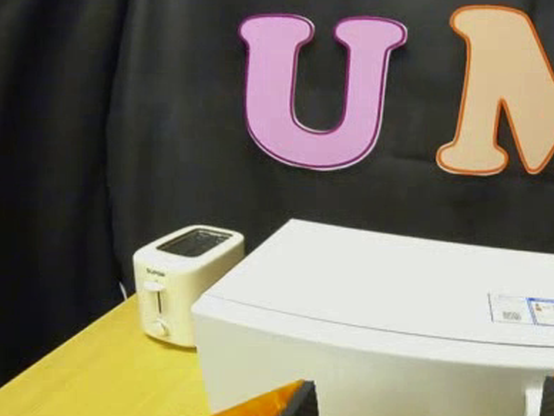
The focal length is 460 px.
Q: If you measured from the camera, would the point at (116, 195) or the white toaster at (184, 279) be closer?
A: the white toaster at (184, 279)
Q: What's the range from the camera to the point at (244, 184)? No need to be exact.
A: 89 centimetres
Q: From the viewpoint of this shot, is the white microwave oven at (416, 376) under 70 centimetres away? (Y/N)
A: Y
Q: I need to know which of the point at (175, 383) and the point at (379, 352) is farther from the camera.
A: the point at (175, 383)
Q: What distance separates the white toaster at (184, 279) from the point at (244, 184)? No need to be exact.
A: 27 centimetres
